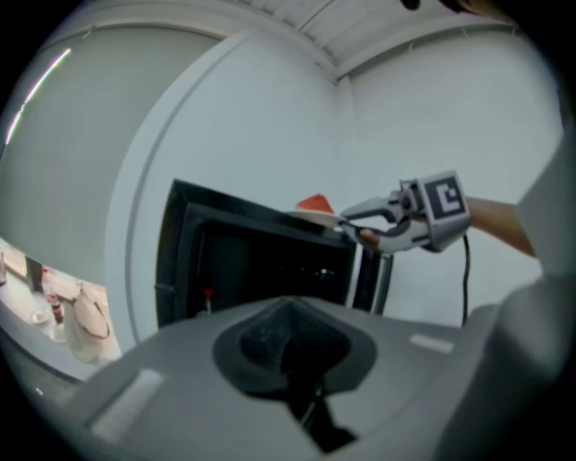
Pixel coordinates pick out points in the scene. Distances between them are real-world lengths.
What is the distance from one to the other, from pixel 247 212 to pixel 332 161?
873 millimetres

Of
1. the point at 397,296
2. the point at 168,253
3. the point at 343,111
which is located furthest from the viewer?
the point at 343,111

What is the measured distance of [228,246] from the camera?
1.401 ft

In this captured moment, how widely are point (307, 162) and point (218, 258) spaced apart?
649 millimetres

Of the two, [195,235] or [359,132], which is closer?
[195,235]

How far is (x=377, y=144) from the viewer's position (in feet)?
2.182

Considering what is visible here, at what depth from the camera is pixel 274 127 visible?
1.937ft

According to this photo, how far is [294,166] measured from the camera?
25.87 inches

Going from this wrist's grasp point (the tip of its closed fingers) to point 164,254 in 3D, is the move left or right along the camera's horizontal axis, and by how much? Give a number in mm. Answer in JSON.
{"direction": "left", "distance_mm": 132}

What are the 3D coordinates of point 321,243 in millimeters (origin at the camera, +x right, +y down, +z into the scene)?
(59, 24, 244)

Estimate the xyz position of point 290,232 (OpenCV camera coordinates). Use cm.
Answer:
(0.1, 0.4, 19.8)

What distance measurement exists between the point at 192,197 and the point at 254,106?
2.343ft

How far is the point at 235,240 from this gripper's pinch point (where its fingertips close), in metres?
0.385

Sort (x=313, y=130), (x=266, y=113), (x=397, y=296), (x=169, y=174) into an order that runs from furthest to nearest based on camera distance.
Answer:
(x=313, y=130) > (x=266, y=113) > (x=397, y=296) > (x=169, y=174)

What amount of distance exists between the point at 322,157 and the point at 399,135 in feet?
1.603

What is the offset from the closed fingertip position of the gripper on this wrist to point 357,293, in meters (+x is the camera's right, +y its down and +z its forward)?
(0.155, 0.098, 0.179)

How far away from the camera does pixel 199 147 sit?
1.350ft

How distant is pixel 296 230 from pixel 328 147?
0.862 m

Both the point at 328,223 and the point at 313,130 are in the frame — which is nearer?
the point at 328,223

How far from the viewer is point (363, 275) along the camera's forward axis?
29.0 cm

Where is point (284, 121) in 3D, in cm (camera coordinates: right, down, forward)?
(-2.7, -59.9, 62.3)

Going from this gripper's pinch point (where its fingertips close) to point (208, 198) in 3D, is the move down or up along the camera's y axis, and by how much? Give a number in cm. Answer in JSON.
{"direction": "up", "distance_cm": 8.8}

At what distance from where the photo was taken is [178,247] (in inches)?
4.46

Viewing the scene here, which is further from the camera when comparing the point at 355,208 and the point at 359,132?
the point at 359,132

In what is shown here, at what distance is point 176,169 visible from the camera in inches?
14.75

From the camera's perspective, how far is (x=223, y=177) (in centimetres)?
47.1
